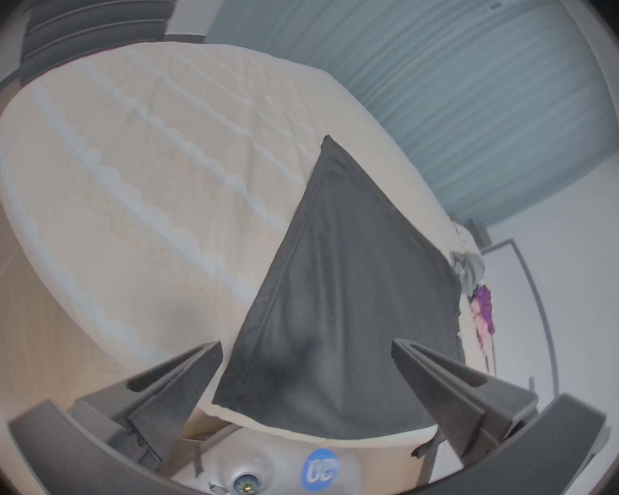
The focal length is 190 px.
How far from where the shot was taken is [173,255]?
0.372 ft

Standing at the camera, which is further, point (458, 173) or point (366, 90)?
point (458, 173)

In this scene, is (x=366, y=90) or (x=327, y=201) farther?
(x=366, y=90)

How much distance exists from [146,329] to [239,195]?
134mm

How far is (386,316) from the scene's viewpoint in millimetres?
221

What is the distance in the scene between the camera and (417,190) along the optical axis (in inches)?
29.62

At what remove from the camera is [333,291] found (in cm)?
18.1

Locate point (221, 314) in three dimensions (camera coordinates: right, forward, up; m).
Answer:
(-0.063, 0.120, -0.047)

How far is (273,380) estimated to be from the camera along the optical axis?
0.372ft

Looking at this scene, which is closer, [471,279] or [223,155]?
[223,155]

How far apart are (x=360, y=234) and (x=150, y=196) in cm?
24.1

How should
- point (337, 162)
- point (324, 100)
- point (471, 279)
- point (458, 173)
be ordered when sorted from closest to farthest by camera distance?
1. point (337, 162)
2. point (324, 100)
3. point (471, 279)
4. point (458, 173)

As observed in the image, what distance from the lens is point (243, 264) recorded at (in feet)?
0.478

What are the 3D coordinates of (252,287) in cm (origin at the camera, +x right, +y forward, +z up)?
(-4.6, 14.4, -3.2)

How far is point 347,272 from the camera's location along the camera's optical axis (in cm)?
20.6

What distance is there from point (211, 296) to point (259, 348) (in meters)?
0.051

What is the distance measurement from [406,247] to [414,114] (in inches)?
56.05

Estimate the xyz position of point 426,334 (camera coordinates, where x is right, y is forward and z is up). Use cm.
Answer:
(20.8, 27.7, -15.3)

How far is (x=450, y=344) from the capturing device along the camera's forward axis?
0.351 meters

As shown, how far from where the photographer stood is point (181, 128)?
15.2cm

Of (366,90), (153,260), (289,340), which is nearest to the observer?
(153,260)

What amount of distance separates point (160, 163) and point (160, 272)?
0.321 feet

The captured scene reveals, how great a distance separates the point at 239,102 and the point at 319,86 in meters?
0.544
